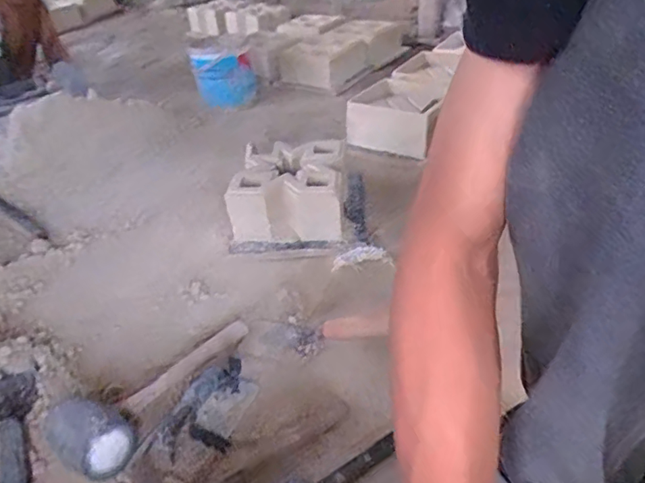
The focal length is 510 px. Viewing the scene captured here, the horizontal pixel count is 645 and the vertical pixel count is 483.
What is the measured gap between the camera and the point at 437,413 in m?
0.306

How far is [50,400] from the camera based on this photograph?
0.675 m

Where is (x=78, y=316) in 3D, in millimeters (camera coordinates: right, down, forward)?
(-378, 116, 797)

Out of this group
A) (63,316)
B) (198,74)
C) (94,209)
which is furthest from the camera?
(198,74)

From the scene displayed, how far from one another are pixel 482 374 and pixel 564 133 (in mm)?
162

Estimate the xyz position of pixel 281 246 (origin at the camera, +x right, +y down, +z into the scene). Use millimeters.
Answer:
(-75, 9, 930)

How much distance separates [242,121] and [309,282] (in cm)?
76.4

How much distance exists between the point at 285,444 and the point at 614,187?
49.4 centimetres

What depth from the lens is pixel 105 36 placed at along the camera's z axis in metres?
2.465

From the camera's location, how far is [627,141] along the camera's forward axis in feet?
0.661

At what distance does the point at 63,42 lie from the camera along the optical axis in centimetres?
189.1

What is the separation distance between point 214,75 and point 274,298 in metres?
0.885

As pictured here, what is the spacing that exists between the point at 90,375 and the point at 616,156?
70.2 cm

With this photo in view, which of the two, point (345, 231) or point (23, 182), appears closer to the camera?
point (345, 231)

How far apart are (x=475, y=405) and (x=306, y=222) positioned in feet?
2.010

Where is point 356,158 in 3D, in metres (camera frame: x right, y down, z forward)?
(0.078, -0.188, 1.160)

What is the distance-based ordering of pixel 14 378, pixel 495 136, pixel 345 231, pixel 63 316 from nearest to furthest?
pixel 495 136, pixel 14 378, pixel 63 316, pixel 345 231

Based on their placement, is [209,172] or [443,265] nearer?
[443,265]

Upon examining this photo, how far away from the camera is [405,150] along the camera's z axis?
116.2 centimetres

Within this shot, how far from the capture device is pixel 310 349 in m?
0.750

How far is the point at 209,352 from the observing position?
728 millimetres

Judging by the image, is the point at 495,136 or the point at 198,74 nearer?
the point at 495,136

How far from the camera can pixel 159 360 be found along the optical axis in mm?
743
